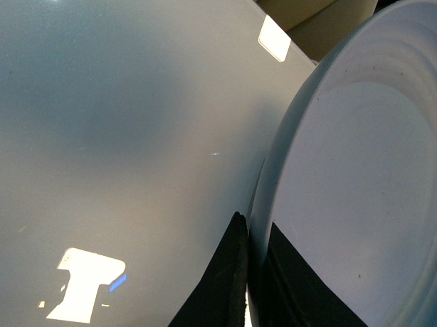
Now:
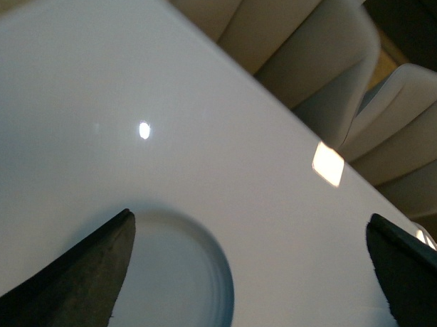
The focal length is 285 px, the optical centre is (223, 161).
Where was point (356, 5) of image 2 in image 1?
out of view
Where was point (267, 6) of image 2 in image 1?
out of view
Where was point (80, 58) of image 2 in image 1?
out of view
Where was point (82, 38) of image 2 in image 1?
out of view
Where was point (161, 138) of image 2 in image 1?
out of view
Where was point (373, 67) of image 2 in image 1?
out of view
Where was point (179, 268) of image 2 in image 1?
out of view
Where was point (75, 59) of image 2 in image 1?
out of view
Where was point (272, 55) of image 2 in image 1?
out of view
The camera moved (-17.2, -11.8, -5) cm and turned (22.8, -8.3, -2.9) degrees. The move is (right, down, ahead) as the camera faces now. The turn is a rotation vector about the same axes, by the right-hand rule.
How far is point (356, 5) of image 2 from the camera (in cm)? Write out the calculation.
Same point in image 1: out of view, so can't triangulate
Depth: about 55.2 cm
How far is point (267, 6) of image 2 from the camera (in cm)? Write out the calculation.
Same point in image 1: out of view, so can't triangulate
Depth: about 57.6 cm
